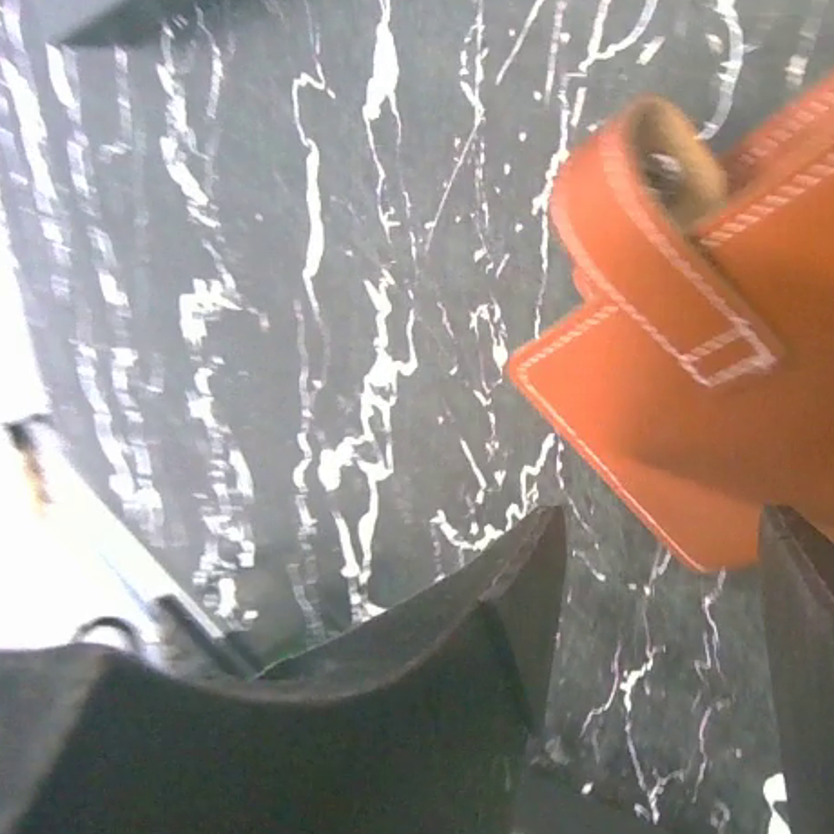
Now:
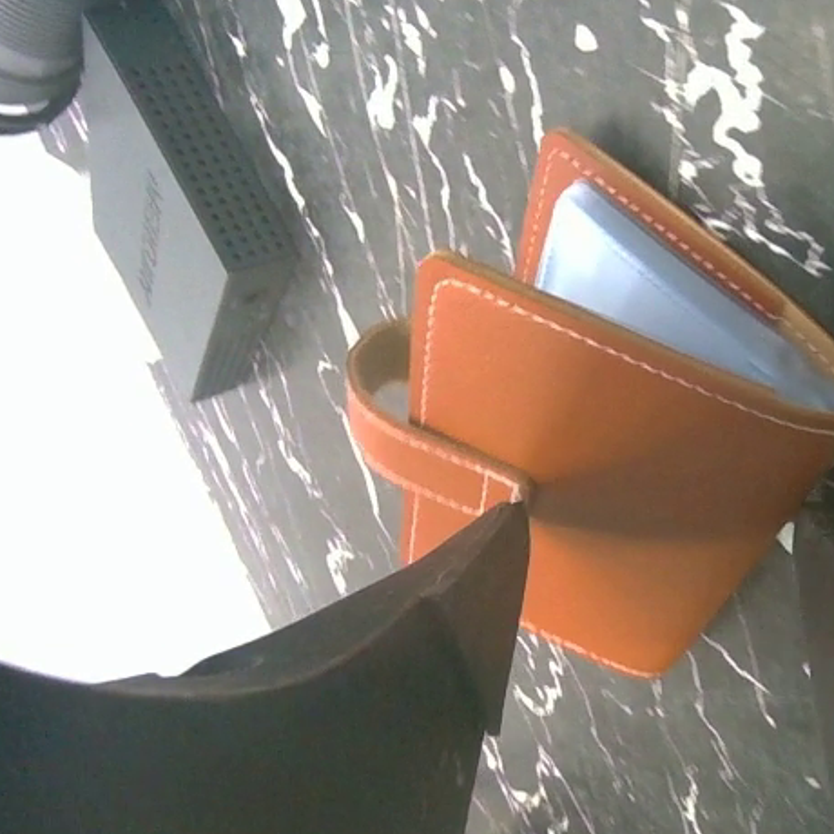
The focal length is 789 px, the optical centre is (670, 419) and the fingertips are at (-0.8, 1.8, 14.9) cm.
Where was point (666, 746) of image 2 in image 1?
[635, 621]
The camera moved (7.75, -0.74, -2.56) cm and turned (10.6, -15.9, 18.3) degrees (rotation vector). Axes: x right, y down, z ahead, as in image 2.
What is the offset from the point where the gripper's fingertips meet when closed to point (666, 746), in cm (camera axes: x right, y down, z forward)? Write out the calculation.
Match in image 1: (635, 621)
Lens distortion: small
Without the rotation = (635, 621) rotated by (-10.6, 15.9, -18.3) degrees = (958, 760)
Shift in x = 958 − 666 = 292 px
Pixels from centre = 958 − 670 = 288 px
Depth = (focal length × move right − pixels from centre × move ahead) / shift = (789 × 7.75 − 288 × (-2.56)) / 292 = (6114.75 − (-737.28)) / 292 = 6852.03 / 292 = 23.5 cm
Right of the camera = (x − centre x) × depth / focal length = (666 − 670) × 23.5 / 789 = -0.1 cm
Down from the camera = (y − centre y) × depth / focal length = (746 − 419) × 23.5 / 789 = 9.7 cm
From the fingertips = (right, down, depth) − fingertips = (-0.1, 9.7, 23.5) − (-0.8, 1.8, 14.9) = (0.7, 7.9, 8.6) cm
Is that point where the fingertips would close? no
